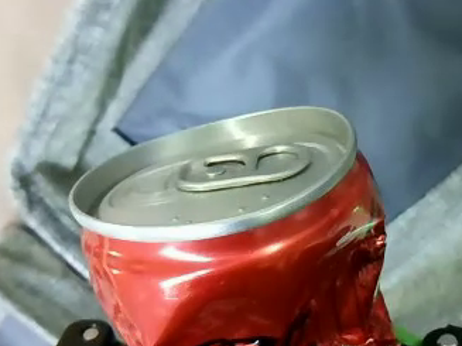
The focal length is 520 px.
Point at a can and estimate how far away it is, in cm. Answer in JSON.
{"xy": [232, 240], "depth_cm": 9.8}
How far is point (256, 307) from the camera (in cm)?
10.1
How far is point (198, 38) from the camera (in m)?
0.257
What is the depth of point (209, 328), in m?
0.101
